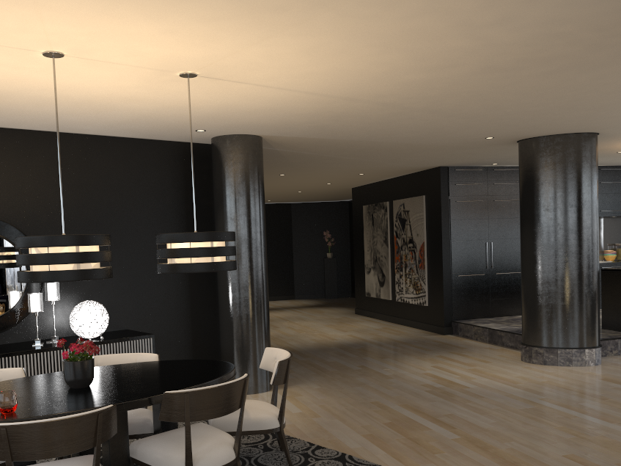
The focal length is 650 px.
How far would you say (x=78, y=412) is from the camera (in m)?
3.22

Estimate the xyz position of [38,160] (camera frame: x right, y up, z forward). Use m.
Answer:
(-2.56, 0.68, 6.07)

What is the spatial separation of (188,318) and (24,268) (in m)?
1.84

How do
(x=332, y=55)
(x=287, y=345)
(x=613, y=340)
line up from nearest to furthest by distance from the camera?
(x=332, y=55) → (x=613, y=340) → (x=287, y=345)

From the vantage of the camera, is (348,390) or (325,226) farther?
(325,226)

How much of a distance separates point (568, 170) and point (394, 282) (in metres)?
5.00

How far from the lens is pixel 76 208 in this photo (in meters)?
6.29

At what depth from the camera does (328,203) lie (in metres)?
18.4

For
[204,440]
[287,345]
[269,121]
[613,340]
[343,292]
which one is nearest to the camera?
[204,440]

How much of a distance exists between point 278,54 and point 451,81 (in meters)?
1.53

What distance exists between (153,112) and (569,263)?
507 cm

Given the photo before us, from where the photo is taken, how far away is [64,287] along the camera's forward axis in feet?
20.2

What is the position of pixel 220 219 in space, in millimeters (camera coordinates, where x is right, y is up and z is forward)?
(-955, 145, 6850)

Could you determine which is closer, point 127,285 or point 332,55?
point 332,55

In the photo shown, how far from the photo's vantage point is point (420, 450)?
15.6ft

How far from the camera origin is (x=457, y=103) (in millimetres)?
5733

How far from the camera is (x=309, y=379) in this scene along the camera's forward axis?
7409mm

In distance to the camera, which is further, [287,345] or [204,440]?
[287,345]

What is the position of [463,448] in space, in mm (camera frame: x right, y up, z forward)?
(1142, -1613, 4779)

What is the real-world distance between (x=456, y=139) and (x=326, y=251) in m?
10.7

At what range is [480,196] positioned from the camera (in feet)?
35.4

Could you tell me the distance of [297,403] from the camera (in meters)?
6.29

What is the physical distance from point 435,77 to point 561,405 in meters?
3.26
